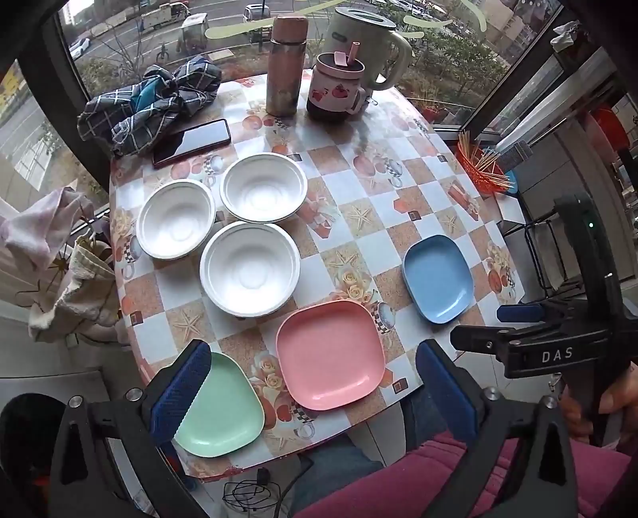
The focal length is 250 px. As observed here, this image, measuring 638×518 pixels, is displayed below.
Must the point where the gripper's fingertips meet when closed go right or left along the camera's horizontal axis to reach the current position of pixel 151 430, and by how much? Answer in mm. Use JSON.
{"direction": "left", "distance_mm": 55}

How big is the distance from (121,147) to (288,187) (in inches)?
12.41

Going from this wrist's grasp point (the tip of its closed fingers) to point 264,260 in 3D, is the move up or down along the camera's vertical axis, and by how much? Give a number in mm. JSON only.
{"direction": "up", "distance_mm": 50}

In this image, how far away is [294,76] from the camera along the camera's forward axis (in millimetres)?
340

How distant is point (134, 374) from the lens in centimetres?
69.1

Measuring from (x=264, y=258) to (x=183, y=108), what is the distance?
14.28 inches

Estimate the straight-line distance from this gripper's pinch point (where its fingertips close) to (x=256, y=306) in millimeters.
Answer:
194

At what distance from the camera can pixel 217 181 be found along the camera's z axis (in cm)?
36.9

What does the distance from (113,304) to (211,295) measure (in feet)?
1.146

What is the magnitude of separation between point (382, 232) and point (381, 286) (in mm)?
90

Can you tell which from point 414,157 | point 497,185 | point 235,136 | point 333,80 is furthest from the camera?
point 497,185

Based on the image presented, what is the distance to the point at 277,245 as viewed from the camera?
32.9 cm

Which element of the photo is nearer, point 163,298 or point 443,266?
point 163,298

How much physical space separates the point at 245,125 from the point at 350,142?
212 mm

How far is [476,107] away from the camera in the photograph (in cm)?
92.6

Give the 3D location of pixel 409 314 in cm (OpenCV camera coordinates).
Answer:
(15.0, 6.8, 35.9)

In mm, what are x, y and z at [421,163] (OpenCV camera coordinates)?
(233, -233, 455)

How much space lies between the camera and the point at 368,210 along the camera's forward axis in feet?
1.303

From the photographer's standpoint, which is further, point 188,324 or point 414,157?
point 414,157

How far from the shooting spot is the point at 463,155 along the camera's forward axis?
1030 millimetres

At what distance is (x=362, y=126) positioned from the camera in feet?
1.504

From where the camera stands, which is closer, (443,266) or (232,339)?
(232,339)

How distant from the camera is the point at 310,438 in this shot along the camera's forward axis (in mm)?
285

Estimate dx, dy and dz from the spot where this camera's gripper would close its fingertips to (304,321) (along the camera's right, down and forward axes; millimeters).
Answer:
(-12, 33, 200)

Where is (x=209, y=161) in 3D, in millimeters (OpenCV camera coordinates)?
(-183, -194, 376)

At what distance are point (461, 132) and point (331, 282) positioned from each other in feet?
4.582

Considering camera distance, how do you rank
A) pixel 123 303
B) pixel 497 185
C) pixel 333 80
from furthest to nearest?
pixel 497 185 → pixel 333 80 → pixel 123 303
